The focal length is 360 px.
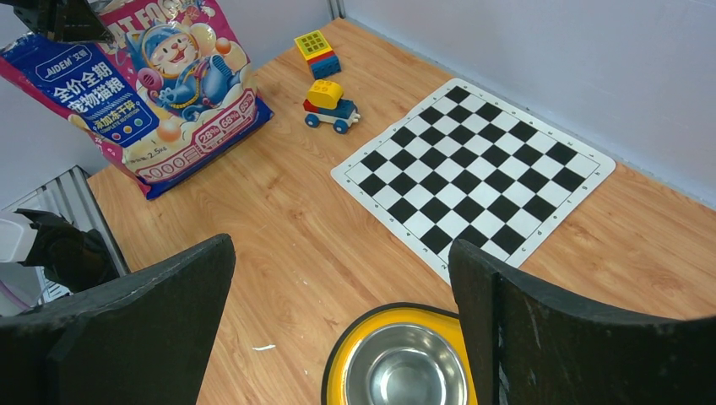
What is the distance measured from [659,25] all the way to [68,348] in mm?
619

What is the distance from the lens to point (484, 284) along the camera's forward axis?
10.8 cm

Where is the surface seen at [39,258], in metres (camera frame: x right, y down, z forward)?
(-0.440, 0.081, 0.500)

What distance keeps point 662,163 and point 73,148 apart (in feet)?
3.570

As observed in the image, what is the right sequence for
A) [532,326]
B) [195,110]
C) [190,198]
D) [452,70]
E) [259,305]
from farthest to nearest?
[452,70]
[190,198]
[195,110]
[259,305]
[532,326]

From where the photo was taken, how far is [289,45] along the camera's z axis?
0.941 metres

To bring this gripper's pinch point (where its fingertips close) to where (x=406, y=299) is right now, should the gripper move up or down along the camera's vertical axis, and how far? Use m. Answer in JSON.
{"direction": "down", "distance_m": 0.122}

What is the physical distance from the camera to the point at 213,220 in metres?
0.644

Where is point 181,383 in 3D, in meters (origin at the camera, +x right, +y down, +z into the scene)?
(-0.050, 0.053, 0.105)

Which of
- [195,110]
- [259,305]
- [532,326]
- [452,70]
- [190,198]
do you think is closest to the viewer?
[532,326]

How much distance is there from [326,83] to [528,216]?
0.411 meters

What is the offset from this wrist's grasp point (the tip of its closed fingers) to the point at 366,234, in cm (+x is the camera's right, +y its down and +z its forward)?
(2.6, 3.6, 42.8)

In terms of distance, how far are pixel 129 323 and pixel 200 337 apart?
0.041 meters

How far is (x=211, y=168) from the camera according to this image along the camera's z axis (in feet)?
2.345

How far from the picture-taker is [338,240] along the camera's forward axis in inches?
22.84

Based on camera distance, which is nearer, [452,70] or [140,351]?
[140,351]

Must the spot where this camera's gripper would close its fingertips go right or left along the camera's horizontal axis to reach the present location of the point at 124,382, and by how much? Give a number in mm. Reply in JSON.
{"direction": "left", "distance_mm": 45}

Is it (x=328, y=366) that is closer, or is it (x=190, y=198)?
(x=328, y=366)

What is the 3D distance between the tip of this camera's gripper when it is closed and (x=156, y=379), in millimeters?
78

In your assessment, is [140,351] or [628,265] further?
[628,265]

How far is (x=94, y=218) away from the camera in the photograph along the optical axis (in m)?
0.694

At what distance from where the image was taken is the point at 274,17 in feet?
2.864

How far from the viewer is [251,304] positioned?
54.5 cm

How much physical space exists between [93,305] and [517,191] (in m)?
0.588

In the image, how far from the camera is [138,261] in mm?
622

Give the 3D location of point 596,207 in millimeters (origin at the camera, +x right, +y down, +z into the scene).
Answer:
(361, 10, 536)

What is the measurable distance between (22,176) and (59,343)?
924 millimetres
